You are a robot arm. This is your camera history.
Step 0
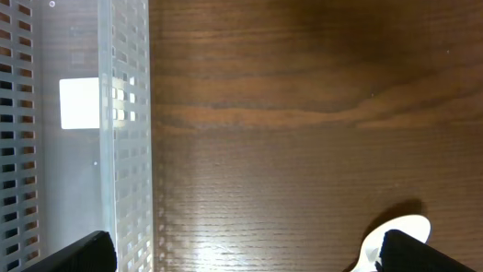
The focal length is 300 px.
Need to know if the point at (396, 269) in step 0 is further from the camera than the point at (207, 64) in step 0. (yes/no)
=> No
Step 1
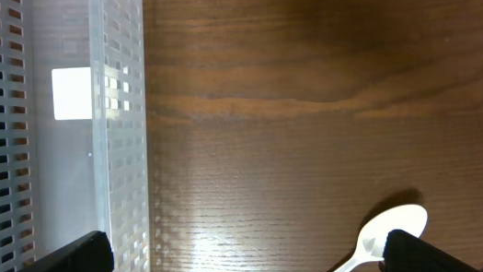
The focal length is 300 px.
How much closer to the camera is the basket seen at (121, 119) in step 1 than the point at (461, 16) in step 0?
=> 3.5 centimetres
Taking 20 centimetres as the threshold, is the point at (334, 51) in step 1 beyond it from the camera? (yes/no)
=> Yes
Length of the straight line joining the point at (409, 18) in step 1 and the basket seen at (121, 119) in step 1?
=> 24.1 centimetres
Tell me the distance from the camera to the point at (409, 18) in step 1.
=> 24.6 centimetres
